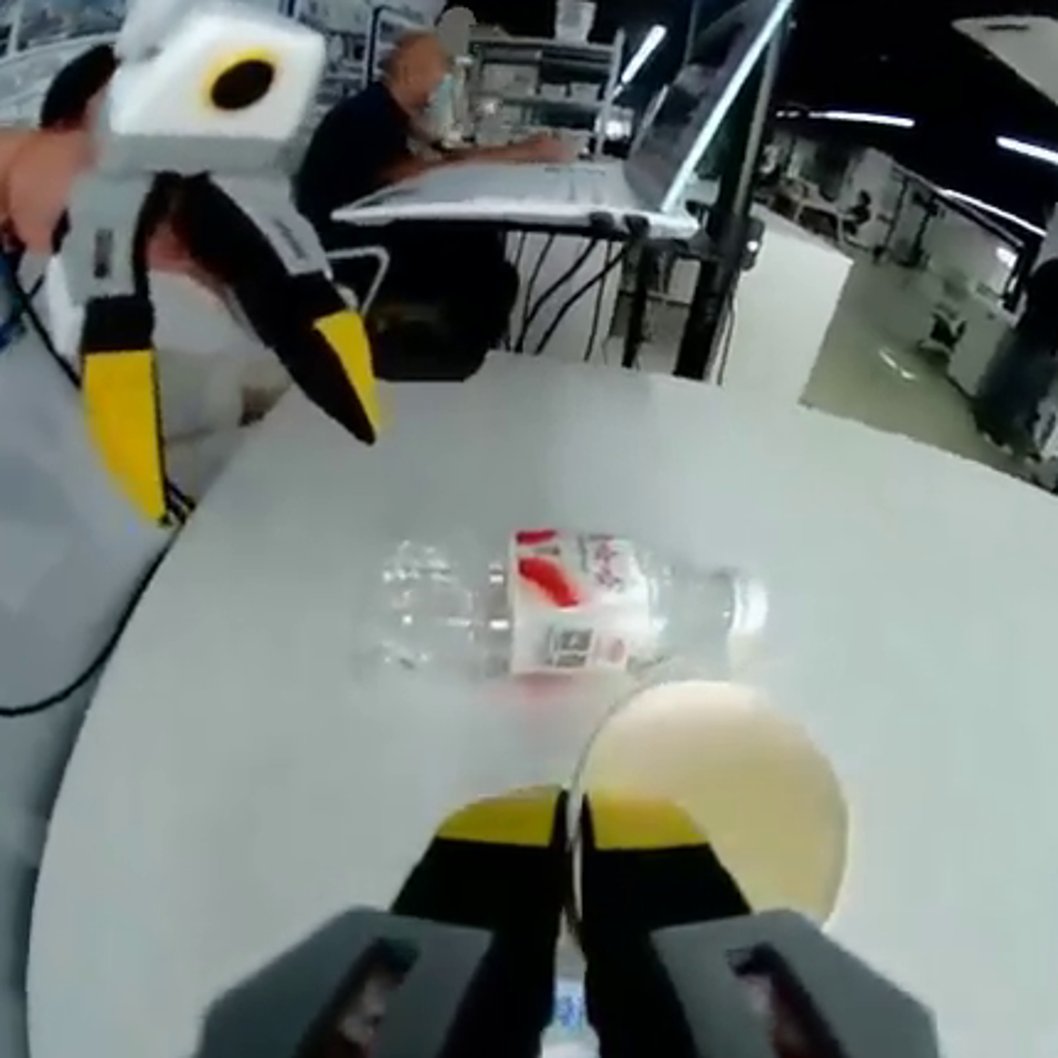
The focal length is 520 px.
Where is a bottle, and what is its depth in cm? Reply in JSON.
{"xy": [568, 600], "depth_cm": 19.1}
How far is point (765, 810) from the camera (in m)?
0.10
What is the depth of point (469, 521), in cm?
28.5
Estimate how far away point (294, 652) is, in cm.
21.6
